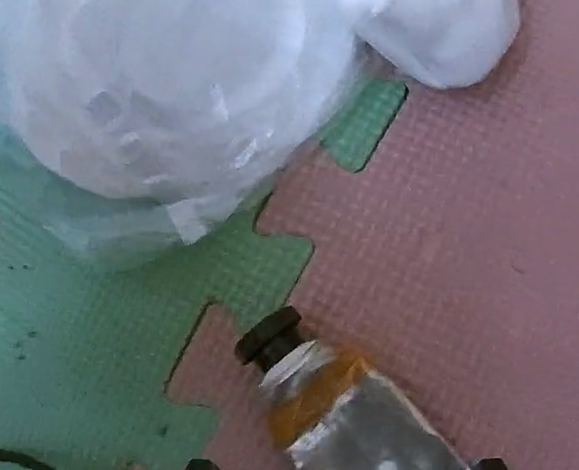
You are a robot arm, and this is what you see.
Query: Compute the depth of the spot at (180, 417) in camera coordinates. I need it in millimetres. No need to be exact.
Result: Approximately 147 mm.
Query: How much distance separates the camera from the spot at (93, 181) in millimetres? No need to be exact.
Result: I'd estimate 134 mm.
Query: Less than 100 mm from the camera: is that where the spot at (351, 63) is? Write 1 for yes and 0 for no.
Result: 0
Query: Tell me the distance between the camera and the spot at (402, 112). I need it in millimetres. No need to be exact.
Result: Looks like 149 mm.
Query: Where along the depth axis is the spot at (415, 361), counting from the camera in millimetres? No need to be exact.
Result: Around 133 mm.
